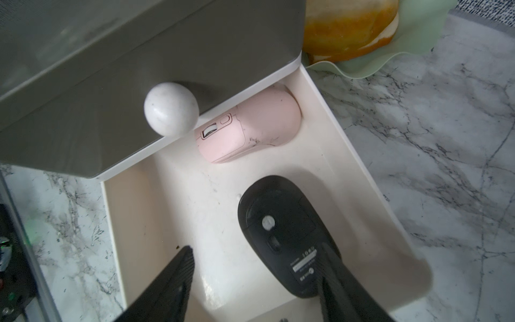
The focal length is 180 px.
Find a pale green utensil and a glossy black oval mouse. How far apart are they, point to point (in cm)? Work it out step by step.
Pale green utensil: pixel (422, 15), depth ≈ 22.9 cm
Glossy black oval mouse: pixel (283, 228), depth ≈ 14.1 cm
Difference across the image ≈ 29.4 cm
Depth difference = 22.9 − 14.1 = 8.8 cm
Straight-line distance = √(difference across the image² + depth difference²) = √(29.4² + 8.8²) = 30.7 cm
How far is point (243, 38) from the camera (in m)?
0.10
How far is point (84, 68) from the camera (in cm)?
7.6
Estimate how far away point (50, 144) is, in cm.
10.0
